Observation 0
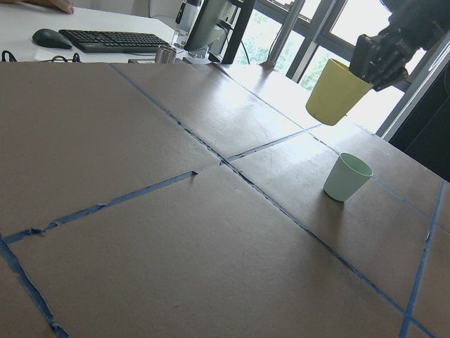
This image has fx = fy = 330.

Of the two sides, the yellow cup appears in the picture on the right.
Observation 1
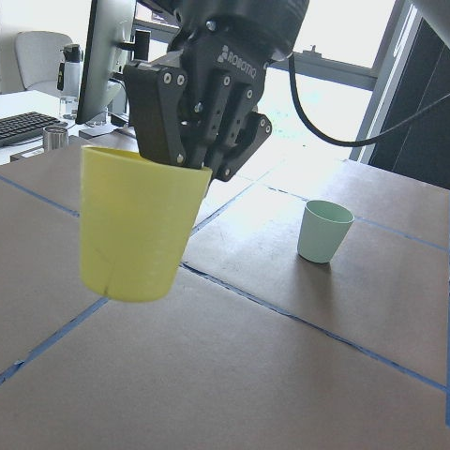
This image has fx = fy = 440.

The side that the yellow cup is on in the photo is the left.
